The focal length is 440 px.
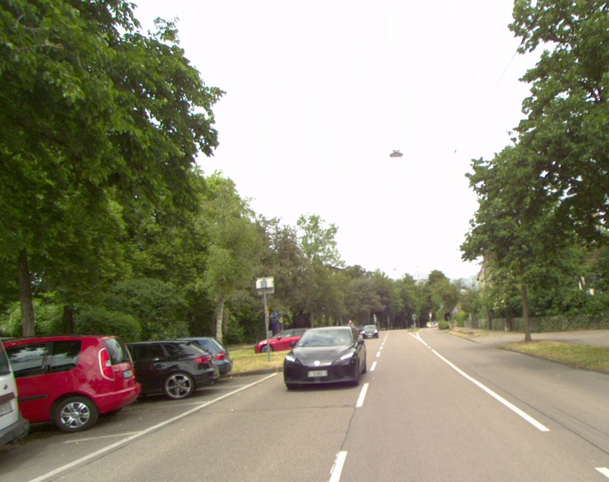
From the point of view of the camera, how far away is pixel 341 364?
32.8ft

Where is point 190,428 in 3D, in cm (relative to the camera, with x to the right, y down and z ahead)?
(-196, 323, 760)

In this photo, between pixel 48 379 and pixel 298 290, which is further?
pixel 298 290

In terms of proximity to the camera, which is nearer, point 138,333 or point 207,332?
point 138,333

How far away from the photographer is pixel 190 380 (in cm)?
1035

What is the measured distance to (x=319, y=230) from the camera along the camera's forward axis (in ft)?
181

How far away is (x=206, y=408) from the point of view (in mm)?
9431

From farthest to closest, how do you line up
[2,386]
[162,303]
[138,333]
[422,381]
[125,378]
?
[162,303], [138,333], [422,381], [125,378], [2,386]

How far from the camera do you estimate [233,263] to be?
19.6m

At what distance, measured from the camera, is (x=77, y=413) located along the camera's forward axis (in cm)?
754

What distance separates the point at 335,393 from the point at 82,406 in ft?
16.5

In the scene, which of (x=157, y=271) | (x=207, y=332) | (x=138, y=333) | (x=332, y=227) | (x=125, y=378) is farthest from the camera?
(x=332, y=227)

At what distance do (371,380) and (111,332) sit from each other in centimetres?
1841

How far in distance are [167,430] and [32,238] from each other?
7919 mm

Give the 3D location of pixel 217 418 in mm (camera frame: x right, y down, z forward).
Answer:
(-1662, 3353, 8296)

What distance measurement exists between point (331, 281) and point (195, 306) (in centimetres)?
2083

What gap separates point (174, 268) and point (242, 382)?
21738mm

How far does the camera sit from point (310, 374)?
32.3ft

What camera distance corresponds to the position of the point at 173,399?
10153mm

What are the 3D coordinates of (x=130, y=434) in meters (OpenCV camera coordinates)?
(-2.91, 3.27, 7.58)

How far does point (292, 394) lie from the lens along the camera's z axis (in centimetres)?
1044

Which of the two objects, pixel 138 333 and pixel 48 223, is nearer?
pixel 48 223

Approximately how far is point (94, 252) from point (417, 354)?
618 inches
